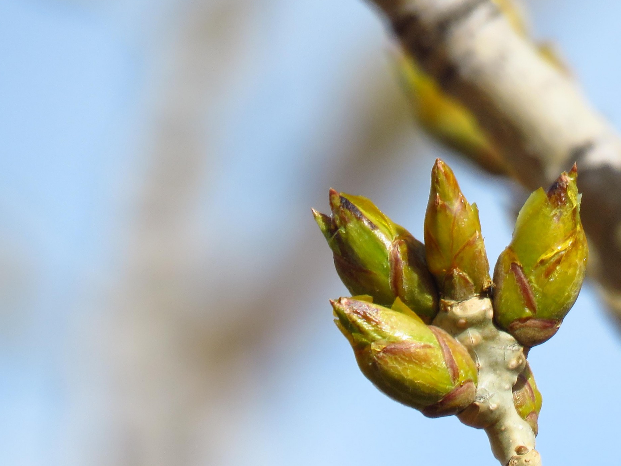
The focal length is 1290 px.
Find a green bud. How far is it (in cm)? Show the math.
Position in the image: (542, 264)
Edges: (521, 343), (574, 165)
Apparent size = √((574 - 521)² + (343 - 165)²) = 186 px
True size ≈ 1.7 cm
Distance = focal length × true size / apparent size = 1290 × 1.7 / 186 = 11.8 cm
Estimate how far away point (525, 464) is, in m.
0.12
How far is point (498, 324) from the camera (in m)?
0.12
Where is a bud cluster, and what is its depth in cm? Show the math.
Position in the image: (450, 280)
Edges: (336, 318), (585, 252)
Apparent size = √((585 - 336)² + (318 - 252)²) = 258 px
True size ≈ 2.3 cm
Distance = focal length × true size / apparent size = 1290 × 2.3 / 258 = 11.5 cm
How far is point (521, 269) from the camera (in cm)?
11.7
